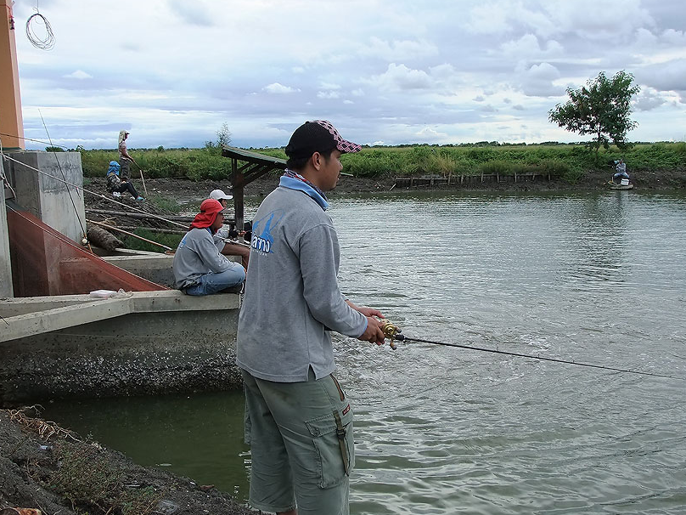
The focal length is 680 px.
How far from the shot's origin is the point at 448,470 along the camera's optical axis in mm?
5496

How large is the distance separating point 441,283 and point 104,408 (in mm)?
7733

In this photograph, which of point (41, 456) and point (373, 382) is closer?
point (41, 456)

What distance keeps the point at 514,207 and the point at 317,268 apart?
30.4 meters

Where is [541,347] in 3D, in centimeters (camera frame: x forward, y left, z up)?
(882, -257, -116)

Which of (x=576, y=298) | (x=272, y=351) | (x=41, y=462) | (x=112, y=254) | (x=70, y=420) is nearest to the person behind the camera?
(x=272, y=351)

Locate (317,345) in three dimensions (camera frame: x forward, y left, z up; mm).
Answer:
(3193, 117, -410)

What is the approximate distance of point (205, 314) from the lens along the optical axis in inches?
281

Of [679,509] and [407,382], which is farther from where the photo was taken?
[407,382]

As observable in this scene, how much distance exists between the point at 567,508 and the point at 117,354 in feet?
14.9

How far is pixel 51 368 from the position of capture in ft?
22.5

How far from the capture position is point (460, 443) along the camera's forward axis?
5993 mm

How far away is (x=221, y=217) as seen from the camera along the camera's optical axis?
7.15m

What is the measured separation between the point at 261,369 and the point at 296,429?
320 millimetres

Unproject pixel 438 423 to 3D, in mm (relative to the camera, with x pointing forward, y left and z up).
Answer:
(6414, -900, -1563)

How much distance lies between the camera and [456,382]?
7525 millimetres

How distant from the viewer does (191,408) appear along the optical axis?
6.89 meters

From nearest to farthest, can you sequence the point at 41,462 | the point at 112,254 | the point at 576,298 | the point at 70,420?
the point at 41,462 → the point at 70,420 → the point at 112,254 → the point at 576,298

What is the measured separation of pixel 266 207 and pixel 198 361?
14.2 ft

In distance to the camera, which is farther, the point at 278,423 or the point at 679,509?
the point at 679,509

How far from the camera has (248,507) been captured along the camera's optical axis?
462 centimetres

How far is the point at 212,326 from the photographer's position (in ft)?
23.5

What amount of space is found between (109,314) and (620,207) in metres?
28.6
